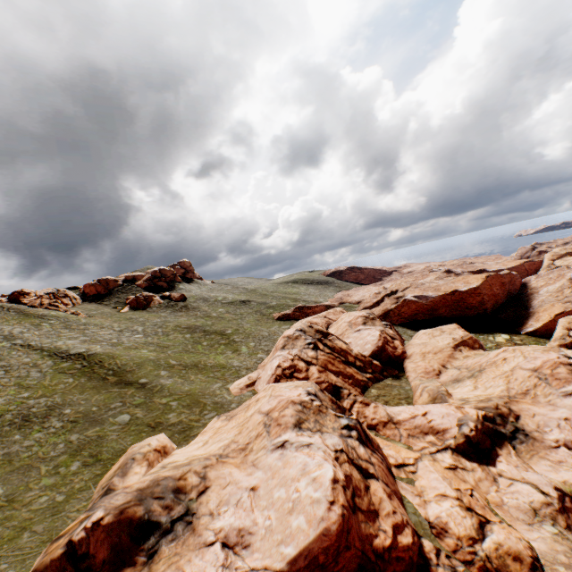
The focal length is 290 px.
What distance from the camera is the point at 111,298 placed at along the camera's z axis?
224ft

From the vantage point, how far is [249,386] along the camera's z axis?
3469cm

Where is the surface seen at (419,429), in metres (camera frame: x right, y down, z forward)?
(12.38, 13.29, 26.50)

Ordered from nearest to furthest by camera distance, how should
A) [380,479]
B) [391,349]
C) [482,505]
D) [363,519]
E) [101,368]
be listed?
1. [363,519]
2. [380,479]
3. [482,505]
4. [101,368]
5. [391,349]

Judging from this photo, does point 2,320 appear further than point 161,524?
Yes

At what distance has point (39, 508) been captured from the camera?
1802 centimetres

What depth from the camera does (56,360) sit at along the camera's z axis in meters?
35.0

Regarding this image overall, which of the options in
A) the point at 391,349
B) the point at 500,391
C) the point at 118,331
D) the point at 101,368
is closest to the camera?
the point at 500,391

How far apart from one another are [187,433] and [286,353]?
44.6ft

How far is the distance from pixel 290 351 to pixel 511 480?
22.4 m

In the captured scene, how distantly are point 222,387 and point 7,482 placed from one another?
18667 millimetres

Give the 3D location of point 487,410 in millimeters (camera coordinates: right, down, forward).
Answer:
(18972, 11736, 26922)

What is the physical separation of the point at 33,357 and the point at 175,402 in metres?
20.3

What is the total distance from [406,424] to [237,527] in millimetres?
18612

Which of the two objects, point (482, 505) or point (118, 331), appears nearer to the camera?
point (482, 505)

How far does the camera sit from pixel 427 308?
61188mm

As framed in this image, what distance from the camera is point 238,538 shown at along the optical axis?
14.5 metres

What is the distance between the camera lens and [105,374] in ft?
110

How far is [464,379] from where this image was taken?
34.3m

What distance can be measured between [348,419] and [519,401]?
1947 cm

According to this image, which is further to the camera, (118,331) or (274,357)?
(118,331)

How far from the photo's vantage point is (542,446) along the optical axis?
2348cm

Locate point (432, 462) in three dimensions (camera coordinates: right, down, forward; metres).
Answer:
(11.75, 14.20, 23.00)
